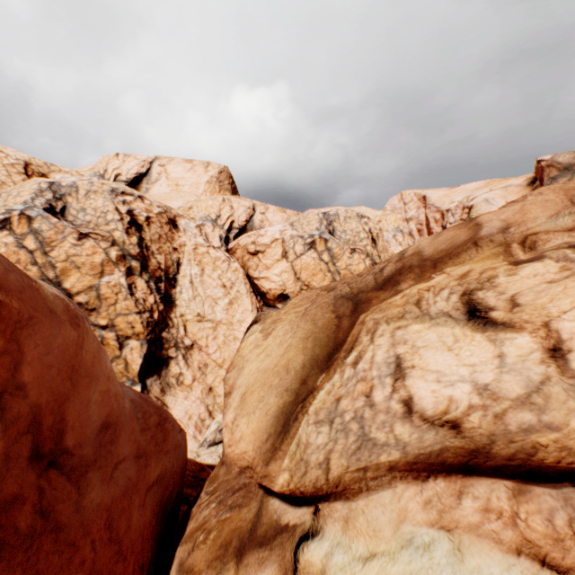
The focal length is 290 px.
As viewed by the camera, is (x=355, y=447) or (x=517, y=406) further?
(x=355, y=447)

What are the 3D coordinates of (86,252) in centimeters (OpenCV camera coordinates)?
(-1544, -266, 2211)

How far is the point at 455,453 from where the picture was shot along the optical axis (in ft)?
11.6

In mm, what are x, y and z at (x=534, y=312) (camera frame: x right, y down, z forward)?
(3130, 314, 3648)

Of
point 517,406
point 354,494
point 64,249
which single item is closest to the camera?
point 517,406

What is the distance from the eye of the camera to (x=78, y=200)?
23.7 meters

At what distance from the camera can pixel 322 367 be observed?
5254 mm

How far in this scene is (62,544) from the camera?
3984 millimetres

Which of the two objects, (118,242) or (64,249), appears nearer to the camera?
(64,249)

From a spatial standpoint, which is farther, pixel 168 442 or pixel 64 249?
pixel 64 249

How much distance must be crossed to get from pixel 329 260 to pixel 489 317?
3176cm

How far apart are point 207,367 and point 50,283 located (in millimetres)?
13719

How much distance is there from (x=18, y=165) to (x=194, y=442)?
64318 millimetres

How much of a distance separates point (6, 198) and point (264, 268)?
23333 millimetres

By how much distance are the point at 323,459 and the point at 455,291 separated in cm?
431

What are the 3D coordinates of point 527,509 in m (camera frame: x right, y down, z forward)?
(2.79, 2.58, 3.34)

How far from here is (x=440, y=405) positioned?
357 centimetres

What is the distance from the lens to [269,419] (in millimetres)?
4723

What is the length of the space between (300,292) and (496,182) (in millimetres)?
31091

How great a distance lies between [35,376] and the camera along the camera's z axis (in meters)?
4.21

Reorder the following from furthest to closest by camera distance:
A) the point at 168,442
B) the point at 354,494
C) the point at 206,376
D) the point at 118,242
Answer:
the point at 206,376 > the point at 118,242 > the point at 168,442 > the point at 354,494

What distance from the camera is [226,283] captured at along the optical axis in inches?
1261

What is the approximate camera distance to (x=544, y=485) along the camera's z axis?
10.8 feet
